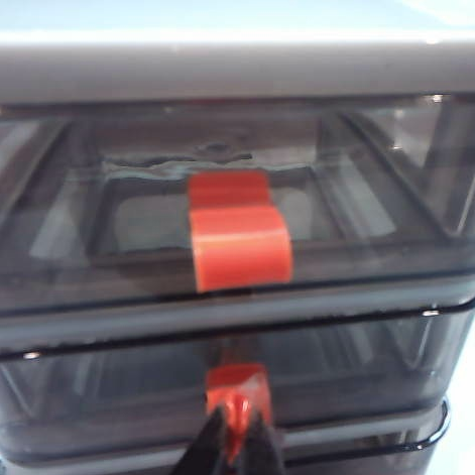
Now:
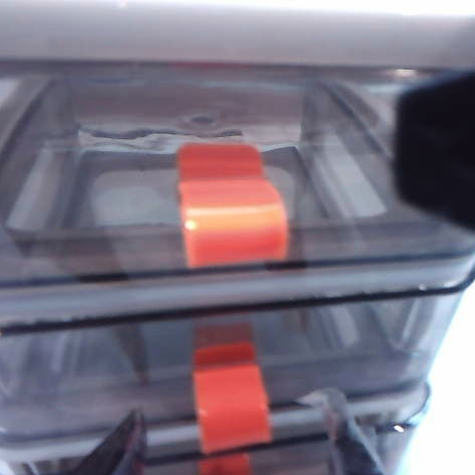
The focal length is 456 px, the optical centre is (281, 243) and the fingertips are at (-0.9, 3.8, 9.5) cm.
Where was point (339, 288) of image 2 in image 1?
[355, 307]
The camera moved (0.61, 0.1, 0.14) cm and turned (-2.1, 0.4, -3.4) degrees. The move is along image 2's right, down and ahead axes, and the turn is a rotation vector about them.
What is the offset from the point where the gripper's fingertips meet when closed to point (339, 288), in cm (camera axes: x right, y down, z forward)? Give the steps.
In image 1: (355, 307)
Lens distortion: small
With the camera's turn undone = (355, 307) rotated by (2.1, -0.4, 3.4) degrees = (348, 294)
Disparity in x = 348 - 339 = 9 px, too small to triangulate
Depth ≈ 11.0 cm
Right of the camera = (x - centre x) × depth / focal length = (339 - 281) × 11.0 / 456 = 1.4 cm
Down from the camera = (y - centre y) × depth / focal length = (288 - 243) × 11.0 / 456 = 1.1 cm
From the fingertips = (right, down, depth) - fingertips = (1.4, 1.1, 11.0) - (-0.9, 3.8, 9.5) = (2.3, -2.7, 1.5) cm
Between the fingers? no
